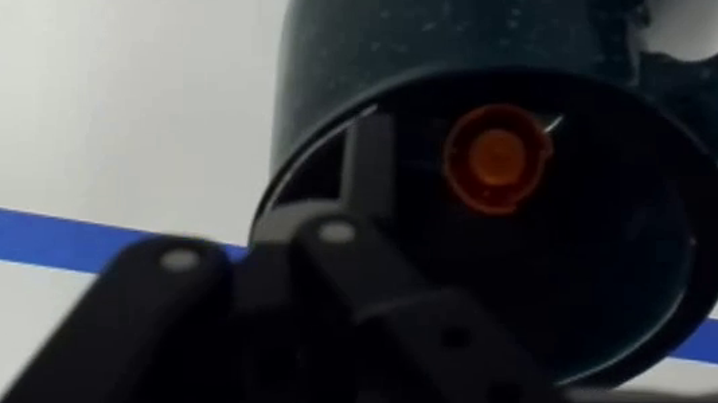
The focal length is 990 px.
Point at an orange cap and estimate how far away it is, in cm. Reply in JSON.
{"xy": [499, 149], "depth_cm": 17.5}
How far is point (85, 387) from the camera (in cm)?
9.4
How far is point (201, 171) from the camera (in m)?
0.313
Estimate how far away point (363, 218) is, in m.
0.128
